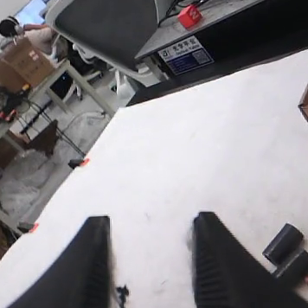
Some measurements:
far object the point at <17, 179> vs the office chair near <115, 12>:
The point at <17, 179>
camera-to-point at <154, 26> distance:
1.27 m
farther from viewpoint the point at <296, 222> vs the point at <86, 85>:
The point at <86, 85>
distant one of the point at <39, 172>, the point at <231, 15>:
The point at <39, 172>
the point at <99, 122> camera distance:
2.51 m
